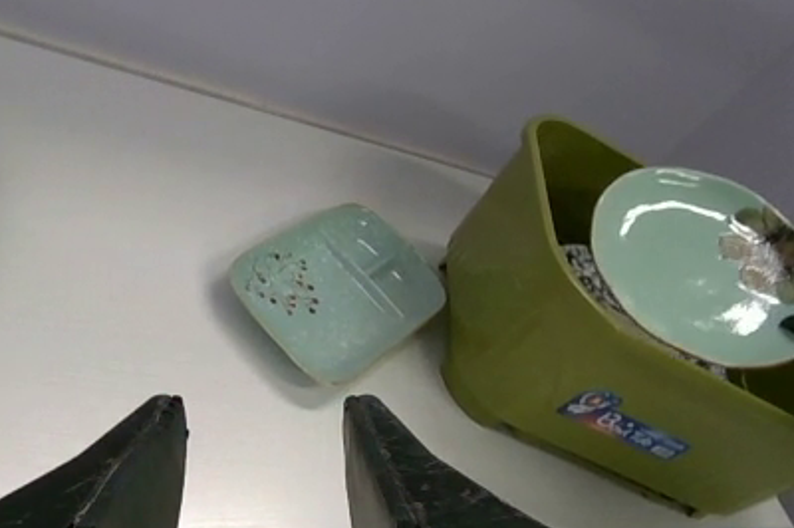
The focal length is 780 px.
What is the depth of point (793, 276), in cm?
62.4
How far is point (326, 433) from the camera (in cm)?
57.3
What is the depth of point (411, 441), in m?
0.11
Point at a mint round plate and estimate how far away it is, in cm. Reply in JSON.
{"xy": [697, 257], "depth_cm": 62.1}
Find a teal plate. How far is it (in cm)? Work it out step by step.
Pixel: (336, 286)
Endpoints: (292, 226), (387, 351)
Size in pixels = sqrt((387 - 292)^2 + (351 - 226)^2) = 157 px
True size ≈ 13.5 cm
Distance = focal length * true size / size in pixels = 780 * 13.5 / 157 = 67.1 cm
